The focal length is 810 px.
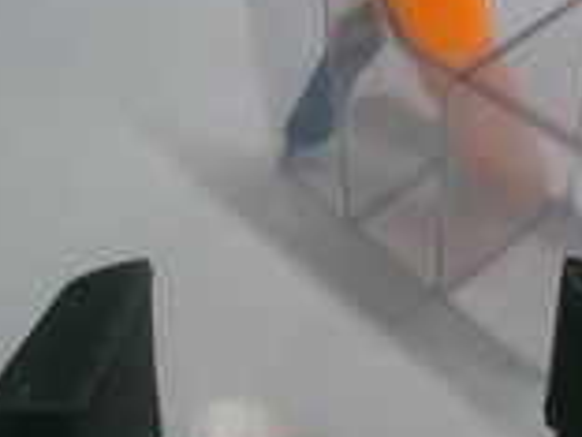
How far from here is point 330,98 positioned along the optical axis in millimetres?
234

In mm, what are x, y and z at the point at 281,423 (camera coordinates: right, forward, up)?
(-3, 223, -57)

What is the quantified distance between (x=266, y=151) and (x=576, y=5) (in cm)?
12.9

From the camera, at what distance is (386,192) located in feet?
0.773

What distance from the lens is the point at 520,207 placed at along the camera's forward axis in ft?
0.617

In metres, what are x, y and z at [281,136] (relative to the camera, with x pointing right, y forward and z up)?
(-0.003, 0.276, 0.027)

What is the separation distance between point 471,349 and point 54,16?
25.7 cm

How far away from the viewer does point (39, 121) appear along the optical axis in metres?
0.331

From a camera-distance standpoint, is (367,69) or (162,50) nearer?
(367,69)

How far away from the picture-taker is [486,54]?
194 millimetres

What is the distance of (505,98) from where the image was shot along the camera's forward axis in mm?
175

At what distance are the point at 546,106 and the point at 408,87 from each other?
4.4 centimetres

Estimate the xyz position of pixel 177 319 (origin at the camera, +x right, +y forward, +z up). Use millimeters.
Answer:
(-36, 252, -32)

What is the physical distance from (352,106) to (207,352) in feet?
0.276

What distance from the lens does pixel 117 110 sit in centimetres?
32.8

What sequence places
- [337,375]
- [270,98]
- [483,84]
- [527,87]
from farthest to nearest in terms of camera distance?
[270,98], [337,375], [527,87], [483,84]

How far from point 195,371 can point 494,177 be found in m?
0.105

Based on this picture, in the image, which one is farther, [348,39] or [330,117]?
[330,117]

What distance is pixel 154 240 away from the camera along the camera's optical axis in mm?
276

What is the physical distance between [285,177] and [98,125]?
84 millimetres

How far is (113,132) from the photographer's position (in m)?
0.320

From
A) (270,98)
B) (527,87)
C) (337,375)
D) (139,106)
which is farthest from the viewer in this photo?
(139,106)

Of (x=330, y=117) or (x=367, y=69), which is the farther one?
(x=330, y=117)
